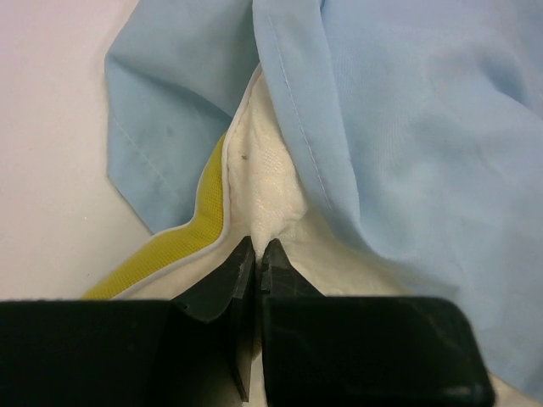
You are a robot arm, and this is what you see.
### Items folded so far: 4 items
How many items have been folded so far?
So far, 4 items have been folded.

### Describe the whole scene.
A dark gripper is pinching a piece of cream fabric that has a yellow strip along one edge. Light blue cloth lies in folds around and over it. The surface underneath is pale and plain.

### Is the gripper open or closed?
Closed on some fabric.

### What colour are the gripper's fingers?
The gripper's fingers are black.

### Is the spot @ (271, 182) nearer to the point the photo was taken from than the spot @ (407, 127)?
yes

